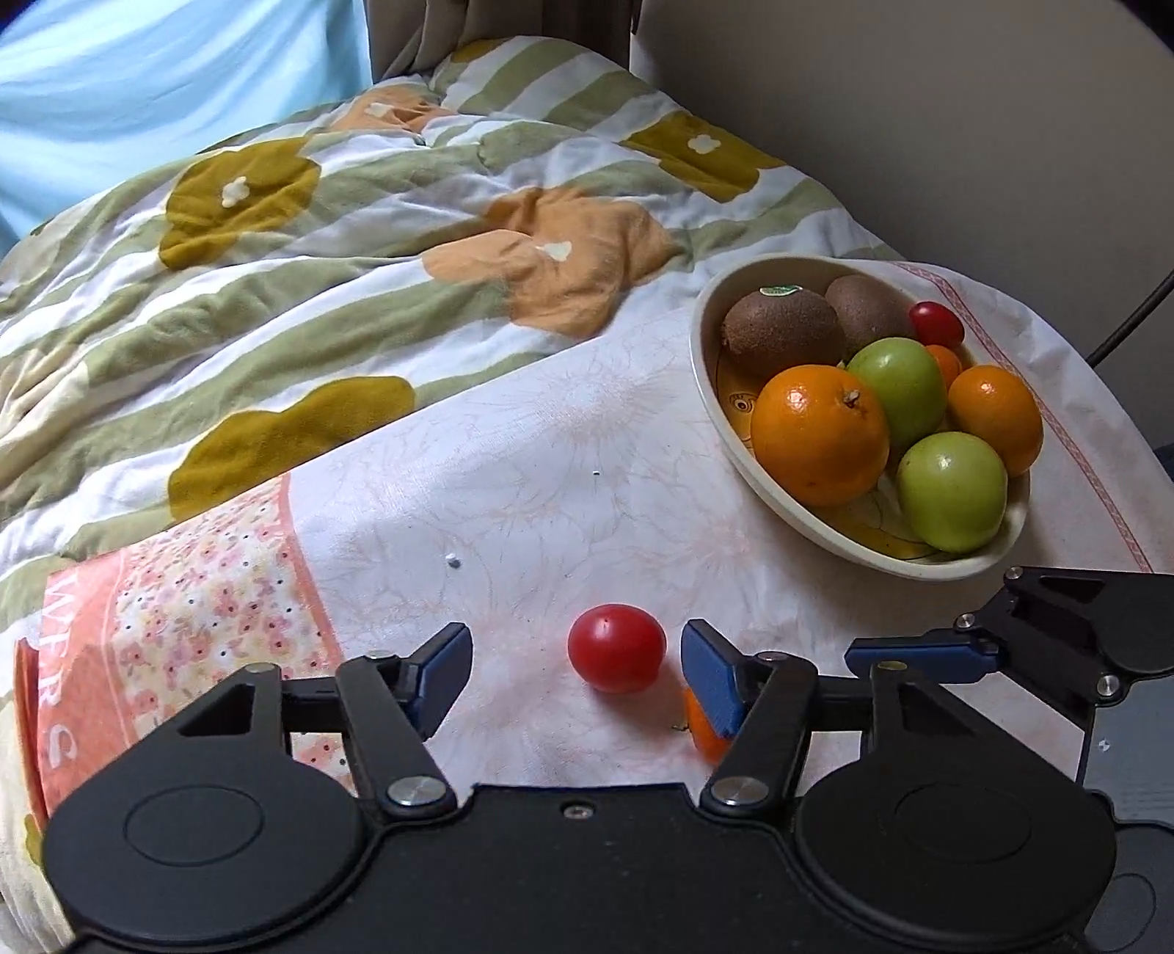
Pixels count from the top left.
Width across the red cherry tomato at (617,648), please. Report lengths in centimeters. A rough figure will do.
3 centimeters
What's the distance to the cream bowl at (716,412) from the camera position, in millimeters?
212 millimeters
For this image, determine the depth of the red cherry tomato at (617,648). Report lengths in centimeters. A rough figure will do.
18 centimeters
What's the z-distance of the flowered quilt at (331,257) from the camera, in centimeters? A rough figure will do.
55 centimeters
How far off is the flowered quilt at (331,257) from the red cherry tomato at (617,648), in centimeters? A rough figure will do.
59 centimeters
